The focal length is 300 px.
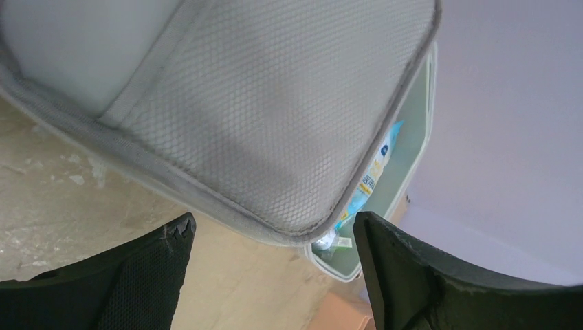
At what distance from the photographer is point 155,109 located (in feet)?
0.470

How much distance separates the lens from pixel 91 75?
0.413 feet

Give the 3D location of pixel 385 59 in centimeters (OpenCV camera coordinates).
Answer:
(6.7, -8.1, 21.9)

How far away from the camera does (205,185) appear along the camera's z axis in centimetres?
16.7

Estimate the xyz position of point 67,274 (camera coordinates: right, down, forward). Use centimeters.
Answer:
(-5.8, 2.7, 7.4)

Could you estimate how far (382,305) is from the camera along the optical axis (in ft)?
0.397

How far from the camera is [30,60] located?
0.380ft

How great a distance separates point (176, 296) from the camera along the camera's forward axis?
122mm

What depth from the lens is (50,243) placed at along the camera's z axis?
0.550ft

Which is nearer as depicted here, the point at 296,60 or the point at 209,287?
the point at 296,60

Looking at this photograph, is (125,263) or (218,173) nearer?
(125,263)

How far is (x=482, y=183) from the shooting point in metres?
0.671

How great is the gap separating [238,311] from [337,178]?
0.251m

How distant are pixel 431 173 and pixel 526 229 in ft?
0.871

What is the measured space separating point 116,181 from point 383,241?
163 mm

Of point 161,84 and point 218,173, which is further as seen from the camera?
point 218,173

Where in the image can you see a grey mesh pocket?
(275, 116)

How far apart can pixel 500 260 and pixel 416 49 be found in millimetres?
885
